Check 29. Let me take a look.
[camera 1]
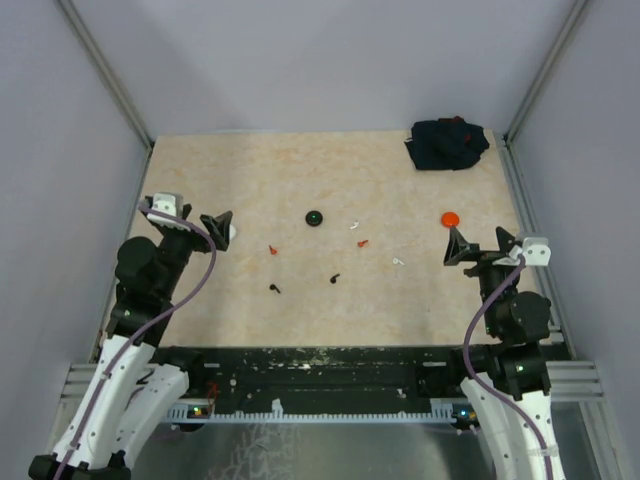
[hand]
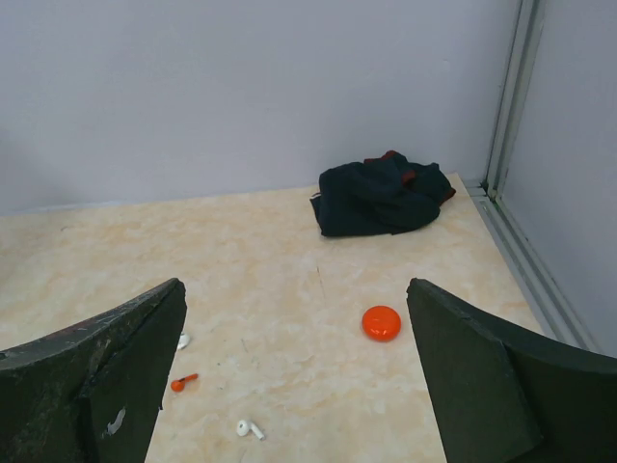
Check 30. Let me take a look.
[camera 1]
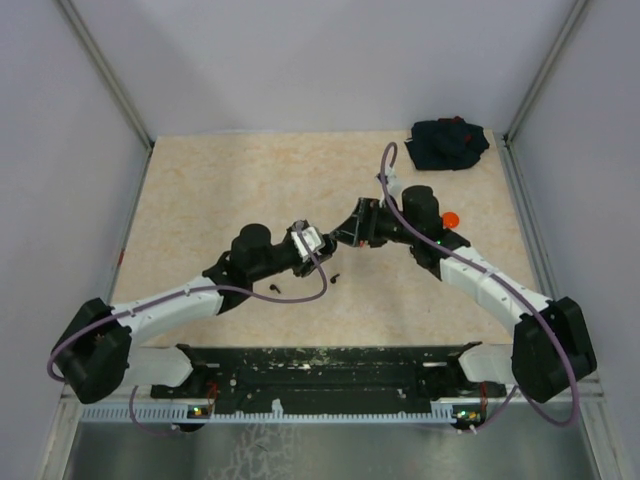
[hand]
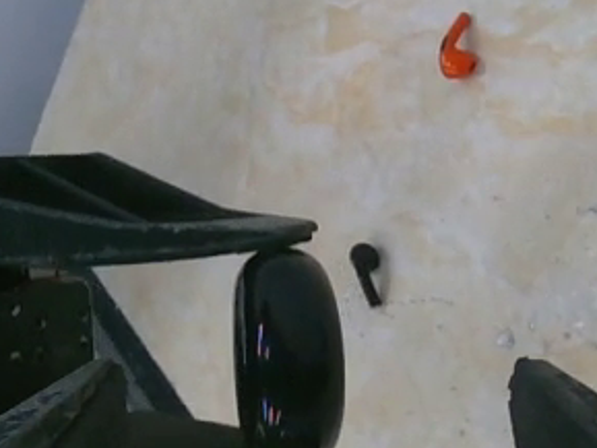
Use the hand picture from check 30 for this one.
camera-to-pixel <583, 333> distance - 309 mm
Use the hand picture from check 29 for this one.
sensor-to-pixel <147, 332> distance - 113 mm
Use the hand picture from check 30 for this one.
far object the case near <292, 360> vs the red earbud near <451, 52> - the red earbud
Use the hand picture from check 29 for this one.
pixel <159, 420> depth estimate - 428 mm
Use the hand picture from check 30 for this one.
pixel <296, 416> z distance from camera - 158 mm
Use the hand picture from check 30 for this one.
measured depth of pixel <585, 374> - 306 mm
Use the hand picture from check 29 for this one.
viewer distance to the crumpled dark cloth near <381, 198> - 588 mm
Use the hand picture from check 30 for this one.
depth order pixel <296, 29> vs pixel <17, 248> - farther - pixel <296, 29>
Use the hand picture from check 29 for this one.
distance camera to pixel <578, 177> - 485 mm
